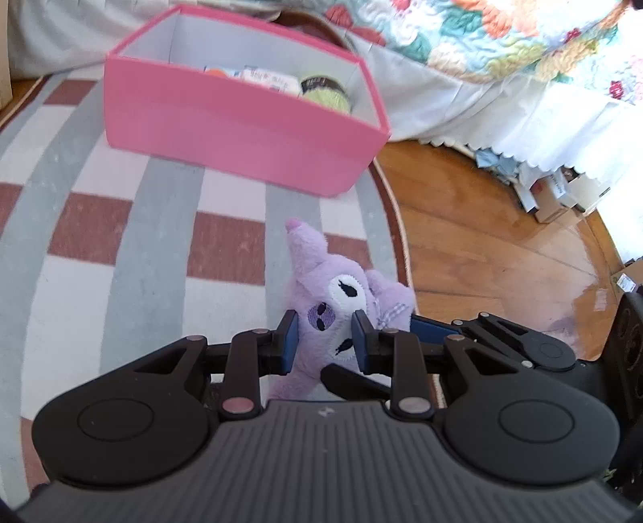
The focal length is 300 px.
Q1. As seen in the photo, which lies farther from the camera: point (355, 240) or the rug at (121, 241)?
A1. point (355, 240)

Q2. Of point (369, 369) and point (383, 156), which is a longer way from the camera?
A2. point (383, 156)

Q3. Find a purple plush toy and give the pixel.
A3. (322, 290)

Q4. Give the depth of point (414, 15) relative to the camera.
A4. approx. 33.7 centimeters

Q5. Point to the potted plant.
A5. potted plant not visible

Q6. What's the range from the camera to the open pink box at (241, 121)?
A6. approx. 24.9 centimeters

